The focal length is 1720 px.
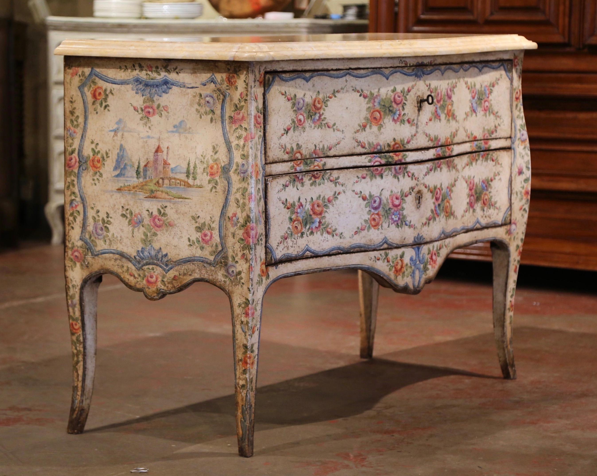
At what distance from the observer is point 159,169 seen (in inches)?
147

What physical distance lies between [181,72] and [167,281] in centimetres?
48

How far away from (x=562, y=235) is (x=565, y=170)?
26 cm

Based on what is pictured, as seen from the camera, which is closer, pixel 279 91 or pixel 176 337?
pixel 279 91

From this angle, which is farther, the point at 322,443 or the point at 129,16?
the point at 129,16

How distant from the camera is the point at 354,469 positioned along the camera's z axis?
12.3 ft

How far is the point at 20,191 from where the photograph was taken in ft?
30.6

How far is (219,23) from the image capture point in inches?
305

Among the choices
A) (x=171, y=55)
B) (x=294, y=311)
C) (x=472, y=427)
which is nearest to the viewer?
(x=171, y=55)

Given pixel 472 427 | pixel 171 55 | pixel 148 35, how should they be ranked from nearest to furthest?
pixel 171 55 → pixel 472 427 → pixel 148 35

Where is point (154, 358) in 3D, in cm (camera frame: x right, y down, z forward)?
(-44, 37, 525)

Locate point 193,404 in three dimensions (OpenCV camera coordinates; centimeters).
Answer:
(-28, 44, 451)

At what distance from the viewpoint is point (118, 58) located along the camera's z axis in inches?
148

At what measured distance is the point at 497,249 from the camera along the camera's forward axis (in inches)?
191

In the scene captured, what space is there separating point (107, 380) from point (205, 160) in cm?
139

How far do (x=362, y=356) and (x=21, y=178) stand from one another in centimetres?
441

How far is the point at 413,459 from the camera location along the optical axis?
3.85 metres

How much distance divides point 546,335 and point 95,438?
215 centimetres

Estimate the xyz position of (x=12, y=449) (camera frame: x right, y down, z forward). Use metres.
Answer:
(-0.66, 0.49, 3.94)

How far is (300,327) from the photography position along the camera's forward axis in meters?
5.89

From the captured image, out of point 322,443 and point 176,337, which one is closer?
point 322,443

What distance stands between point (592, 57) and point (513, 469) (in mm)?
3037

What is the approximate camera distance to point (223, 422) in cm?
427
